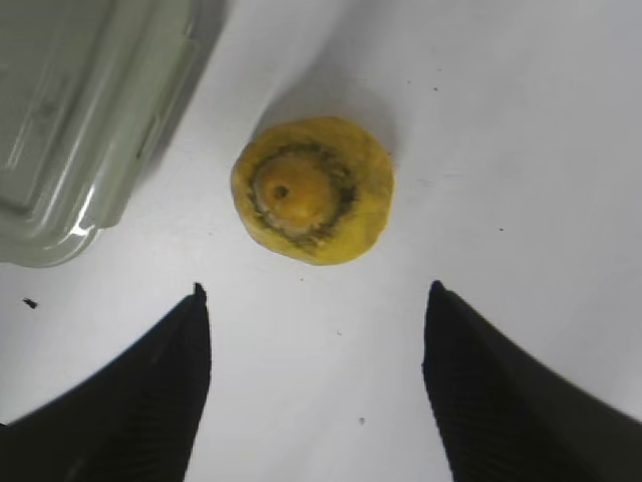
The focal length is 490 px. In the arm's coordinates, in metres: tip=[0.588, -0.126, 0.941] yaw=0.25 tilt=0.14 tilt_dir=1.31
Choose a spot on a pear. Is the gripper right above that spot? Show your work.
Pear: at (313, 190)
Where the gripper would land: (301, 232)
Error right in the image ≈ 0.004 m
Error up in the image ≈ 0.017 m
Image right, in the arm's axes = (cos(yaw), sin(yaw)) = (cos(0.25), sin(0.25)) = (0.969, 0.247)
Image up, in the arm's axes = (-sin(yaw), cos(yaw)) = (-0.247, 0.969)
Move = error right × image right + error up × image up = 0.004 × (0.969, 0.247) + 0.017 × (-0.247, 0.969) = (0.000, 0.017) m
Goal = tip + move = (0.588, -0.126) + (0.000, 0.017) = (0.588, -0.109) m
Length of the move = √(0.000² + 0.017²) = 0.017 m
Lined up (within 0.02 m)? 0.017 < 0.02, so yes
